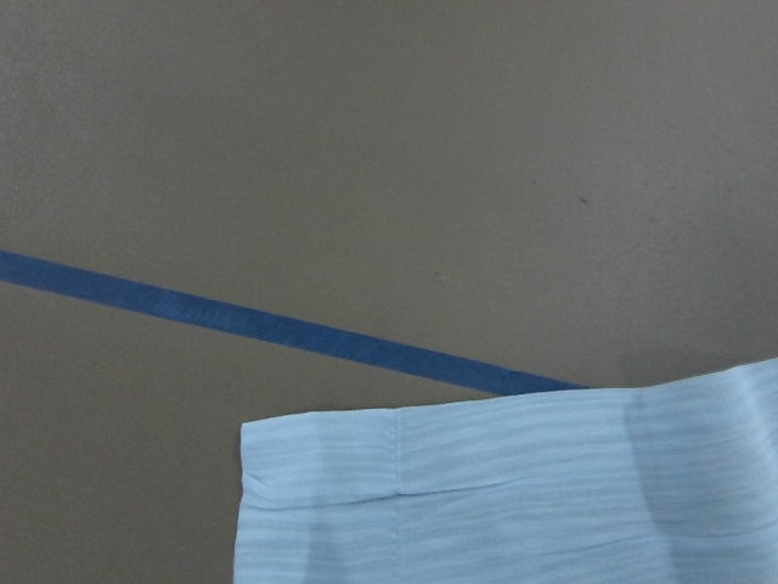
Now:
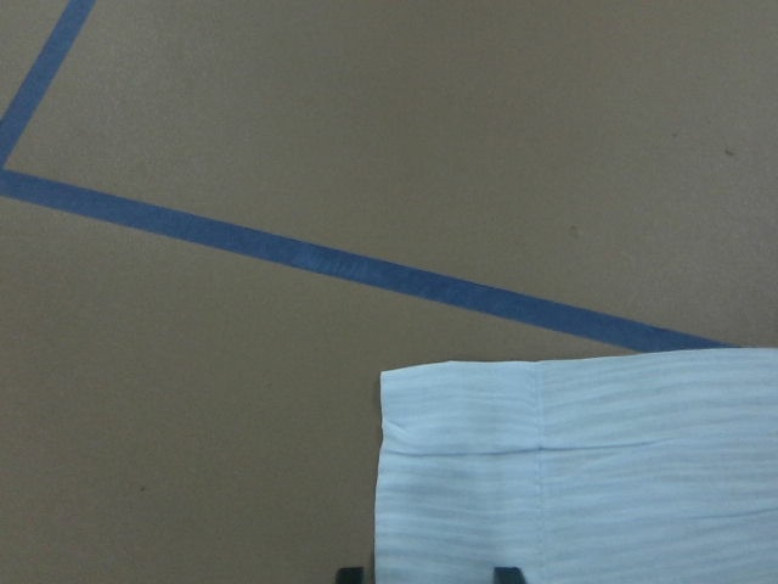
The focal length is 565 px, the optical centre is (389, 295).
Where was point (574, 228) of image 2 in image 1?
[438, 273]
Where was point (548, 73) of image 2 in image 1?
[419, 118]
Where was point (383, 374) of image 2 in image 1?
[244, 426]
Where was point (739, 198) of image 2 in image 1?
[592, 243]
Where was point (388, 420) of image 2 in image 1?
[247, 474]
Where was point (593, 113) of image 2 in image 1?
[460, 159]
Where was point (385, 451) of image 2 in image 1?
[244, 506]
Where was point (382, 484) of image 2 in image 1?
[240, 540]
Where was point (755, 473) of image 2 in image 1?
[596, 509]
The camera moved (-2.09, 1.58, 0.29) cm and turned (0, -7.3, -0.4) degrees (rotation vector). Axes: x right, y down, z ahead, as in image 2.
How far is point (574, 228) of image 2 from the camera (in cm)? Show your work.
Match in image 1: (438, 273)
Lens distortion: small
Without the rotation = (438, 273) rotated by (0, 7.3, 0.4) degrees = (512, 273)
Disparity in x = 512 - 574 = -62 px
Pixels from centre = 512 - 389 = 123 px
Depth = (focal length * move right - pixels from centre * move ahead) / disparity = (565 * (-2.09) - 123 * 0.29) / (-62) = (-1180.85 - 35.67) / (-62) = -1216.52 / (-62) = 19.6 cm
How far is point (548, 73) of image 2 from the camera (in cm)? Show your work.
Match in image 1: (419, 118)
Lens distortion: small
Without the rotation = (419, 118) rotated by (0, 7.3, 0.4) degrees = (493, 116)
Disparity in x = 493 - 548 = -55 px
Pixels from centre = 493 - 389 = 104 px
Depth = (focal length * move right - pixels from centre * move ahead) / disparity = (565 * (-2.09) - 104 * 0.29) / (-55) = (-1180.85 - 30.16) / (-55) = -1211.01 / (-55) = 22.0 cm
